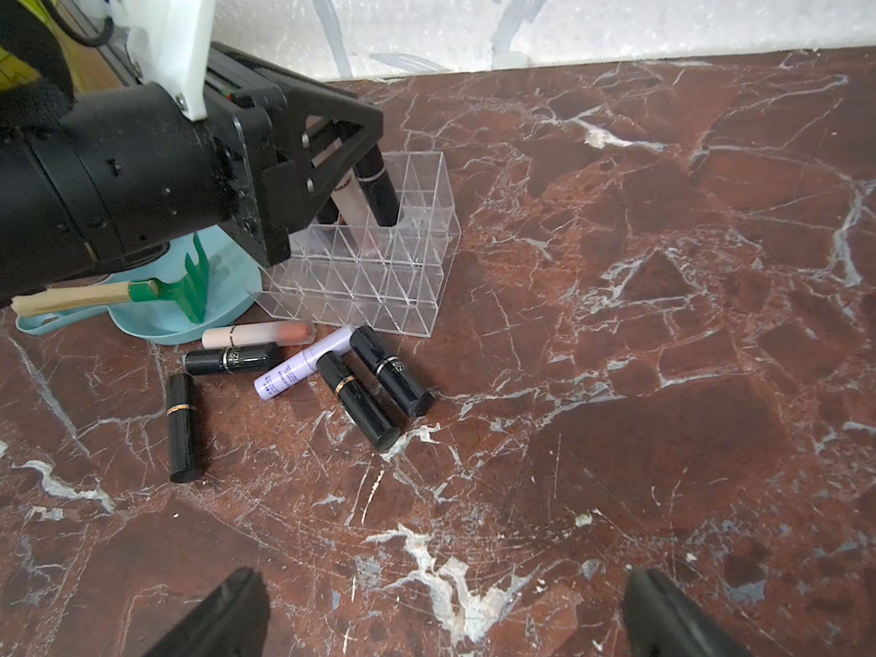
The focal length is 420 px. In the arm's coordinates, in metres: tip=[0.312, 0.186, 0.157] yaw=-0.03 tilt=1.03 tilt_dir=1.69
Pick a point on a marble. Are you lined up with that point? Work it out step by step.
Marble: pixel (737, 357)
Spot straight below the gripper: (516, 606)
Offset right in the image: about 0.141 m
Offset up in the image: about 0.121 m
Image right, in the arm's axes = (cos(yaw), sin(yaw)) = (cos(-0.03), sin(-0.03)) = (1.000, -0.030)
Image up, in the arm's axes = (-sin(yaw), cos(yaw)) = (0.030, 1.000)
Move = offset right * image right + offset up * image up = 0.141 * (1.000, -0.030) + 0.121 * (0.030, 1.000) = (0.145, 0.117) m
Target = tip + move = (0.312, 0.186) + (0.145, 0.117) = (0.457, 0.303) m
Length of the move = sqrt(0.145^2 + 0.117^2) = 0.186 m
Lined up (within 0.02 m)? 0.186 >= 0.02, so no
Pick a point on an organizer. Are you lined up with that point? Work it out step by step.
Organizer: pixel (364, 272)
Spot straight below the gripper: (516, 606)
Offset right in the image: about -0.102 m
Offset up in the image: about 0.217 m
Image right, in the arm's axes = (cos(yaw), sin(yaw)) = (cos(-0.03), sin(-0.03)) = (1.000, -0.030)
Image up, in the arm's axes = (-sin(yaw), cos(yaw)) = (0.030, 1.000)
Move = offset right * image right + offset up * image up = -0.102 * (1.000, -0.030) + 0.217 * (0.030, 1.000) = (-0.095, 0.220) m
Target = tip + move = (0.312, 0.186) + (-0.095, 0.220) = (0.217, 0.406) m
Length of the move = sqrt((-0.095)^2 + 0.220^2) = 0.240 m
Lined up (within 0.02 m)? 0.240 >= 0.02, so no
